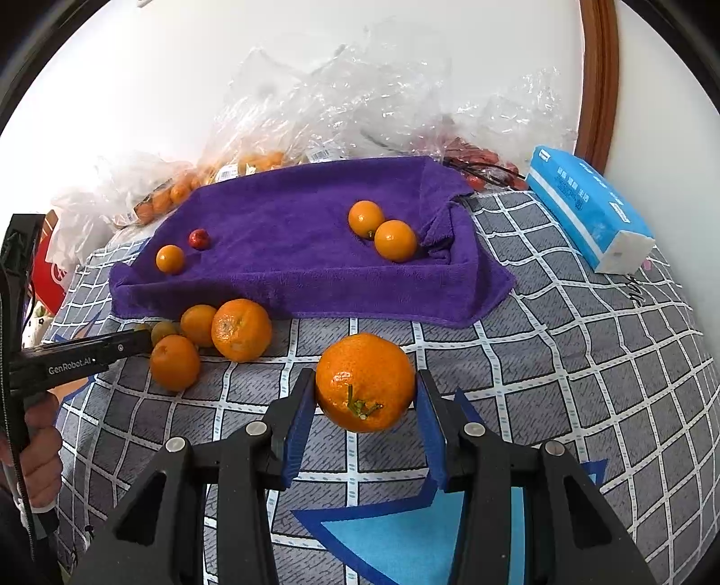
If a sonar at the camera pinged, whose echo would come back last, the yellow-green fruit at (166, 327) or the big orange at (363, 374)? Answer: the yellow-green fruit
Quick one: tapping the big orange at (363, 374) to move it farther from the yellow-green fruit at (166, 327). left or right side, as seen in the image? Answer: left
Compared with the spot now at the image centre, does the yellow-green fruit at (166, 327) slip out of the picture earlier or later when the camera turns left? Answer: later
